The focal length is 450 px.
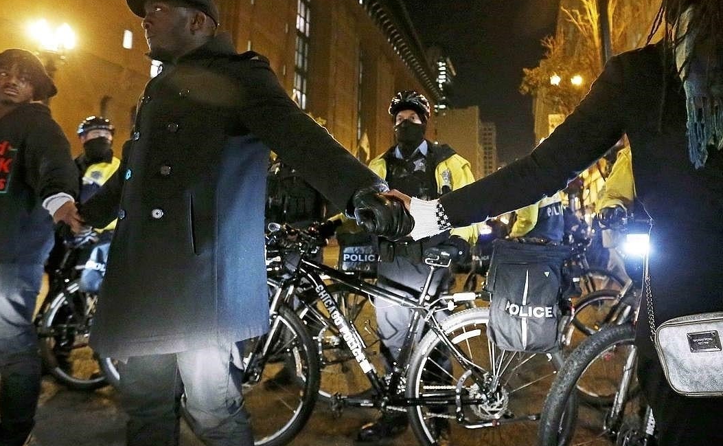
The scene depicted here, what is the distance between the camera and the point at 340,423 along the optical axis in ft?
11.6

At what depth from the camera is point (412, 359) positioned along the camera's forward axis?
2.89m

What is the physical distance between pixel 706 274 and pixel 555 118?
61.9ft

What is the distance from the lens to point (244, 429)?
6.33 feet

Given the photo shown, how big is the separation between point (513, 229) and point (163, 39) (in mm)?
2929

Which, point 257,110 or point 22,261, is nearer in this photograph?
point 257,110

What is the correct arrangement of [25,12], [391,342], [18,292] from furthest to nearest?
1. [25,12]
2. [391,342]
3. [18,292]

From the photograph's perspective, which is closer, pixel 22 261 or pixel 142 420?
pixel 142 420

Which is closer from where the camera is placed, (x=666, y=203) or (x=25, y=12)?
(x=666, y=203)

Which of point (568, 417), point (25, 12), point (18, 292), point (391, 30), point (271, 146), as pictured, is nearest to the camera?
point (271, 146)

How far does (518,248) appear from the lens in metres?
2.59

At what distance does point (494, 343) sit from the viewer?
2652mm

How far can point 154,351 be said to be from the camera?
1794mm

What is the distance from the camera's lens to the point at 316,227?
11.0 feet

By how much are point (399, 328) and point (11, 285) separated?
2.40m

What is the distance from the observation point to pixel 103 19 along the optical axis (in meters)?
15.9

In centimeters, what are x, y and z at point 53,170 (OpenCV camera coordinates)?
(-171, -30, 273)

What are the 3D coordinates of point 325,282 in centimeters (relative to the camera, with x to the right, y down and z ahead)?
(-26, 45, 359)

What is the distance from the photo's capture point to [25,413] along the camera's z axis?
2811 millimetres

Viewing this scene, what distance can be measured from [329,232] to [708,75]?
8.67 ft

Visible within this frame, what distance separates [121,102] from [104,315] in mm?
17161

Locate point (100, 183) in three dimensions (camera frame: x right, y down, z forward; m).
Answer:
(-2.83, -0.45, 5.30)

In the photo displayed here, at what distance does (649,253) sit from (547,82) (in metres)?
18.9
